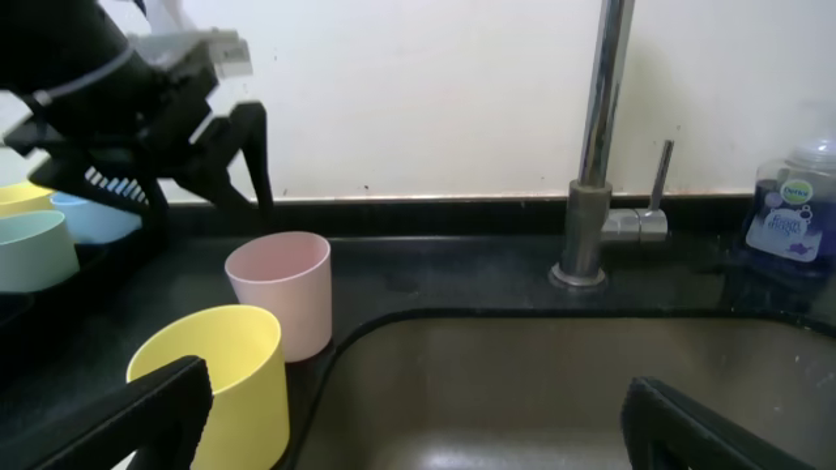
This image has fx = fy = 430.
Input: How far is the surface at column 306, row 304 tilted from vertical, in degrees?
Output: 5 degrees
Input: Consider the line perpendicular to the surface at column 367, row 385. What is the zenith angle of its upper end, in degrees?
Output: 82 degrees
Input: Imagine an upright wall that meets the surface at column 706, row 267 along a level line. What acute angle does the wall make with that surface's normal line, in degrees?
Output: 0 degrees
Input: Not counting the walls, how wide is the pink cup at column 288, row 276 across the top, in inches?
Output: 2.6 inches
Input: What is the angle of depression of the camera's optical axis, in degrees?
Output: 28 degrees
